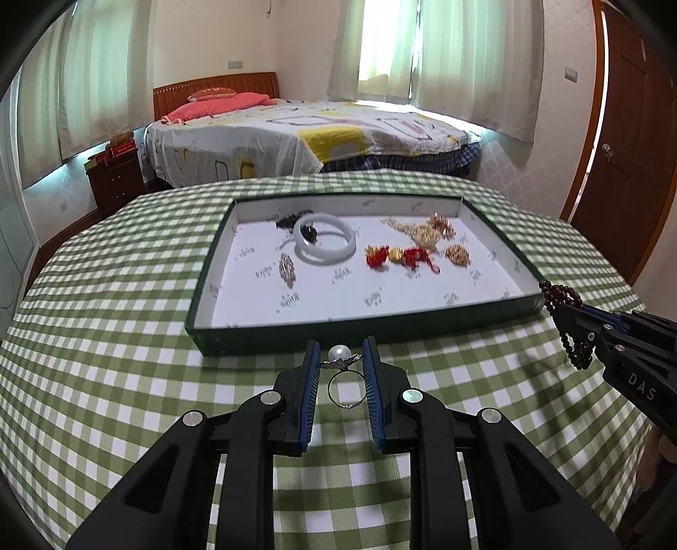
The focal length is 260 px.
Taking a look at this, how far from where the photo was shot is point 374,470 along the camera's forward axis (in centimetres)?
12.4

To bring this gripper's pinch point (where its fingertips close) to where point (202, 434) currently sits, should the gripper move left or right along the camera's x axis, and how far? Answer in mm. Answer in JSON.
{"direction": "left", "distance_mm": 39}

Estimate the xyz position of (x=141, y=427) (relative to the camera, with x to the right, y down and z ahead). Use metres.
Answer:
(-0.142, 0.103, 0.121)

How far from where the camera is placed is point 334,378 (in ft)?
0.559

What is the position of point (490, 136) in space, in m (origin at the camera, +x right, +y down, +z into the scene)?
(0.979, -0.971, 1.304)

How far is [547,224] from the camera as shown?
1.386 ft

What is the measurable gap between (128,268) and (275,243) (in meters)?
0.199

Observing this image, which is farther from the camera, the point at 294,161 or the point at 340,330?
the point at 294,161

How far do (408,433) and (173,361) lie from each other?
0.184m

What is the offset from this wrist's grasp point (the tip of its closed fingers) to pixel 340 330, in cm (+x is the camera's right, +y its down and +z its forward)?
(0.0, -0.3, 4.1)

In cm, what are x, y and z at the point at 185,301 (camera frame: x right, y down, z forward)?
(-14.8, 1.8, 21.4)

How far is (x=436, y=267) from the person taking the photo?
268 millimetres

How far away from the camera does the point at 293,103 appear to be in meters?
1.877

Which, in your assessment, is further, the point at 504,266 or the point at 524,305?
the point at 504,266

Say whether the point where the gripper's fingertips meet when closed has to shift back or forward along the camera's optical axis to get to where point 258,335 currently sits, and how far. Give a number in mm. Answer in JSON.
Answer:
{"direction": "forward", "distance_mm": 32}

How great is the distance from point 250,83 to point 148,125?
1147mm

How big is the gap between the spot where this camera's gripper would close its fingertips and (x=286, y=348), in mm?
64

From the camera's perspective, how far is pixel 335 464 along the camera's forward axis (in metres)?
0.126

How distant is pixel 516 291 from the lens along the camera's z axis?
9.72 inches

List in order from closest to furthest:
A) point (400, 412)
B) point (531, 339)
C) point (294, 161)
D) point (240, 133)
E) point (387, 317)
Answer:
point (400, 412) < point (387, 317) < point (531, 339) < point (294, 161) < point (240, 133)

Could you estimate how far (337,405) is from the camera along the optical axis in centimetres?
15.7

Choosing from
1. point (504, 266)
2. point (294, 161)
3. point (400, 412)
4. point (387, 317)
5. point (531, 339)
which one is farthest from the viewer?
point (294, 161)

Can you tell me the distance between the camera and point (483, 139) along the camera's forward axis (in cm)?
134.7

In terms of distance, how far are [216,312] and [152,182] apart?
2277 millimetres

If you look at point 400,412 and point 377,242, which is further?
point 377,242

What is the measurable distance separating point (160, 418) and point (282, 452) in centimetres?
13.7

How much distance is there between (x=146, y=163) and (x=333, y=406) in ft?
8.116
